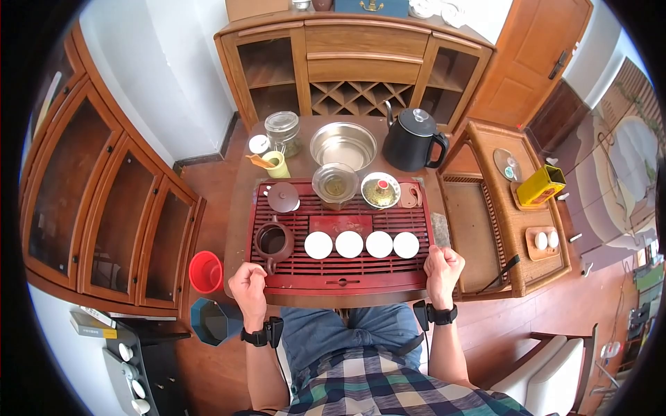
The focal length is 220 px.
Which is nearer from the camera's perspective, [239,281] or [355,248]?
[239,281]

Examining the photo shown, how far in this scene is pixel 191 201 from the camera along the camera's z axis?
981mm

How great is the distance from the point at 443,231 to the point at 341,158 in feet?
1.080

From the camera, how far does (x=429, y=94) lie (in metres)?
1.479

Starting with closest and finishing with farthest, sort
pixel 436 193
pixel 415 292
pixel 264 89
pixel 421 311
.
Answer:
pixel 421 311, pixel 415 292, pixel 436 193, pixel 264 89

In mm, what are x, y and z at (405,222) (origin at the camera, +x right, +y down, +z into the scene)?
(134, 38, 483)

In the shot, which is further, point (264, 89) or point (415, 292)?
point (264, 89)

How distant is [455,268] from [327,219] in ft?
0.956

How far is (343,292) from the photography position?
41.2 centimetres

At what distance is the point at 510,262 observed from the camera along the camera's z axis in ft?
1.680

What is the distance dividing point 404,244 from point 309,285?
209mm

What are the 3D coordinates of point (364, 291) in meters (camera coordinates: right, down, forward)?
(0.035, 0.178, 0.417)

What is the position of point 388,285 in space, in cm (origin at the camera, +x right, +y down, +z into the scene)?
(8.6, 16.7, 42.2)

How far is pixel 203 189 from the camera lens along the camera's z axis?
3.767ft

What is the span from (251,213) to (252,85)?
0.826 m

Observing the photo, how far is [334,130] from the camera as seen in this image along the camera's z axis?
53.3cm

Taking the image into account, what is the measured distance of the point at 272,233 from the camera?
47.9cm

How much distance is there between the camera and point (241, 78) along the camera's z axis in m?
0.844

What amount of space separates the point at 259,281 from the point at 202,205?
3.412 ft

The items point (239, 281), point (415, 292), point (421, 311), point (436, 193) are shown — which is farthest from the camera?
point (436, 193)

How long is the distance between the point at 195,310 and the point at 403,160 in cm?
100.9

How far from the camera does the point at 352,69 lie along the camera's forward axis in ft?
2.899
